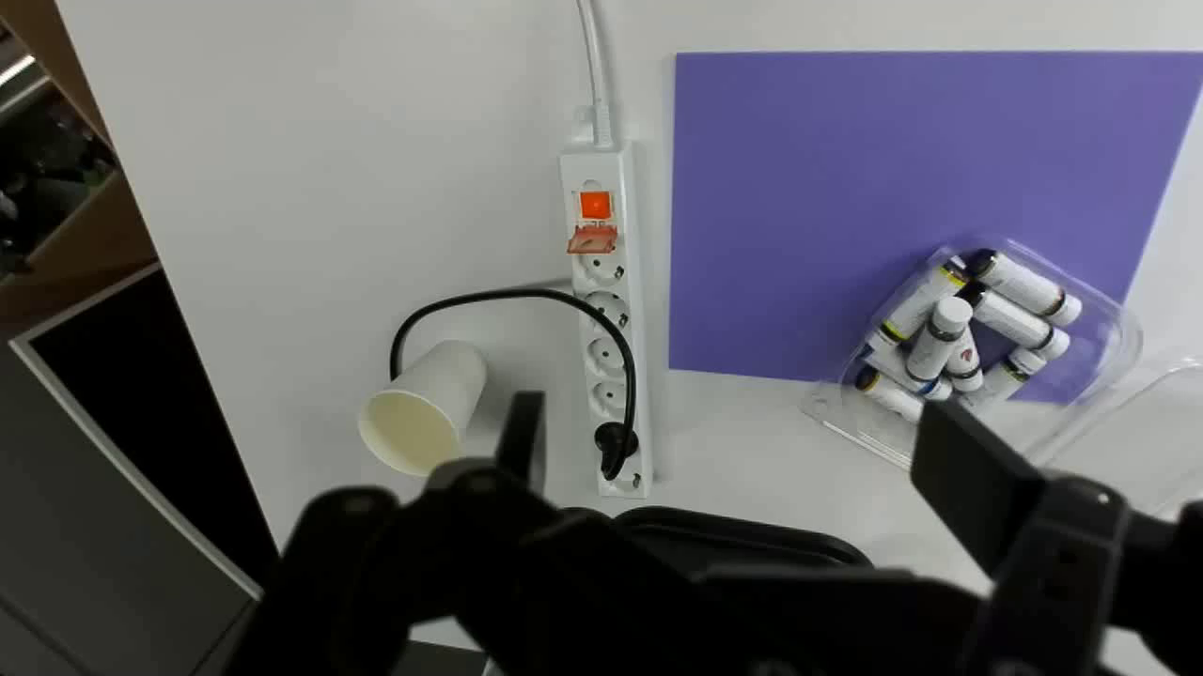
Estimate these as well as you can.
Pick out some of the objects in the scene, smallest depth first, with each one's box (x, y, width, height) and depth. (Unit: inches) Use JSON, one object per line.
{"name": "small white bottle", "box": [905, 297, 68, 85], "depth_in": 18.2}
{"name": "small white bottle", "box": [969, 250, 114, 77], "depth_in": 19.1}
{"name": "small white bottle", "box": [866, 256, 102, 96], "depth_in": 19.3}
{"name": "small white bottle", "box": [960, 283, 110, 77], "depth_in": 19.5}
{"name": "purple paper sheet", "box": [669, 53, 534, 327], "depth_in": 20.1}
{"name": "white power strip", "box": [559, 145, 94, 353], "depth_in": 20.1}
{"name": "clear plastic container", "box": [802, 238, 341, 231], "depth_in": 20.2}
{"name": "small white bottle", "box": [945, 327, 38, 65], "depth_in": 20.5}
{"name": "small white bottle", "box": [959, 347, 88, 65], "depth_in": 20.7}
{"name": "small white bottle", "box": [854, 366, 70, 57], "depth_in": 21.6}
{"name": "black power cable", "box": [389, 288, 247, 193], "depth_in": 22.9}
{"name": "white paper cup", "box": [358, 341, 128, 135], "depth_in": 23.9}

